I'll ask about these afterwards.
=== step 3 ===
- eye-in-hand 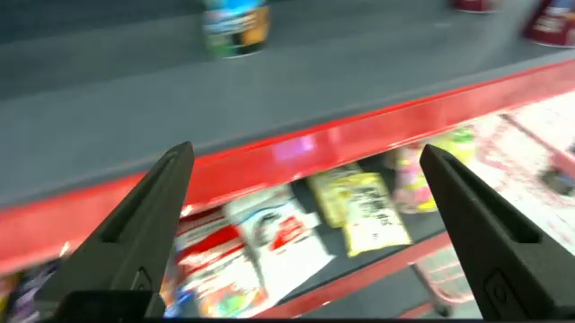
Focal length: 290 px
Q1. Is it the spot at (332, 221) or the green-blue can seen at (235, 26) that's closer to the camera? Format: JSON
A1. {"result": "green-blue can seen at (235, 26)"}

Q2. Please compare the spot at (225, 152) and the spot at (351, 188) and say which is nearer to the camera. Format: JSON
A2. {"result": "spot at (225, 152)"}

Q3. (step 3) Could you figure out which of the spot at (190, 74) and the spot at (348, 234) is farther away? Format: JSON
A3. {"result": "spot at (348, 234)"}

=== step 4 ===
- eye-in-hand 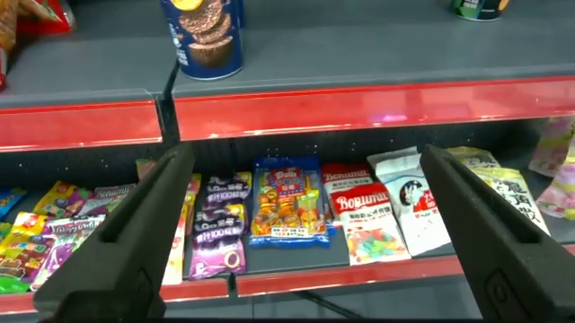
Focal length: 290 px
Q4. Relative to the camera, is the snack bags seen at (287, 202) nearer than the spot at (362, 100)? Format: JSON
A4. {"result": false}

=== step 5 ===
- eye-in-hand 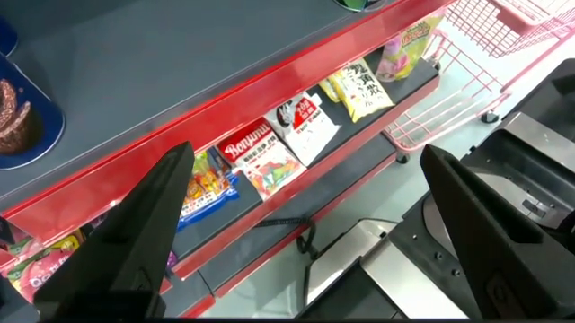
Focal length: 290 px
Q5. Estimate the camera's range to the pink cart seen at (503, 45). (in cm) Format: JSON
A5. {"result_cm": 74.0}

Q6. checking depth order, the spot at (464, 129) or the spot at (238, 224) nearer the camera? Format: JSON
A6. {"result": "spot at (238, 224)"}

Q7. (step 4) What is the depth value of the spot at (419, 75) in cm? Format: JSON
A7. {"result_cm": 28.5}

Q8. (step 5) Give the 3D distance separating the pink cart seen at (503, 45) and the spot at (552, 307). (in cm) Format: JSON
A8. {"result_cm": 90.4}

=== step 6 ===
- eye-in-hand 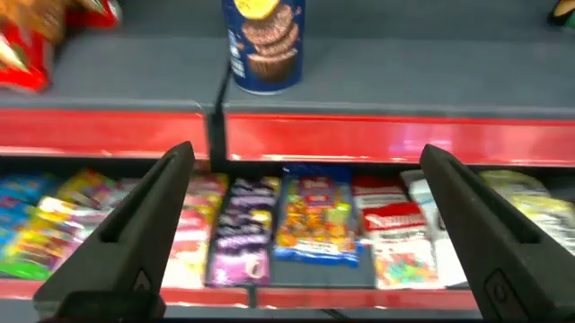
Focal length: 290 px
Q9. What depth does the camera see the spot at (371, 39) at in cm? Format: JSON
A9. {"result_cm": 34.2}

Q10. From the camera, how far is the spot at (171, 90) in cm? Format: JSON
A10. {"result_cm": 26.4}

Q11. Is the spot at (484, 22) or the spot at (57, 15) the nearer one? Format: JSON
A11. {"result": "spot at (57, 15)"}

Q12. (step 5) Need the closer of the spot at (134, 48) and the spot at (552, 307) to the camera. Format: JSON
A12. {"result": "spot at (552, 307)"}

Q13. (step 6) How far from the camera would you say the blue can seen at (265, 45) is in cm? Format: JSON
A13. {"result_cm": 22.9}

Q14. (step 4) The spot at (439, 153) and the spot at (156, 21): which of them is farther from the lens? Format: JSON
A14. {"result": "spot at (156, 21)"}

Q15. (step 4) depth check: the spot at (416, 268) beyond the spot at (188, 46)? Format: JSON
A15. {"result": true}

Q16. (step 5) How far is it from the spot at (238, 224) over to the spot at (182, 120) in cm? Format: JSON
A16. {"result_cm": 41.5}

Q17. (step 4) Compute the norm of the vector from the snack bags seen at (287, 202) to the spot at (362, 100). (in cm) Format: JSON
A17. {"result_cm": 39.4}

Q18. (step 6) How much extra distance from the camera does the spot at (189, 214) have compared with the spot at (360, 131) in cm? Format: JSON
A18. {"result_cm": 36.2}

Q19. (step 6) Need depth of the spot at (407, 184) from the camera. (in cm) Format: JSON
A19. {"result_cm": 67.0}

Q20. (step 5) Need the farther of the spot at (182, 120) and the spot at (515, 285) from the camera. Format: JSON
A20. {"result": "spot at (182, 120)"}

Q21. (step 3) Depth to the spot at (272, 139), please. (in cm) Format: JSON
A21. {"result_cm": 23.5}

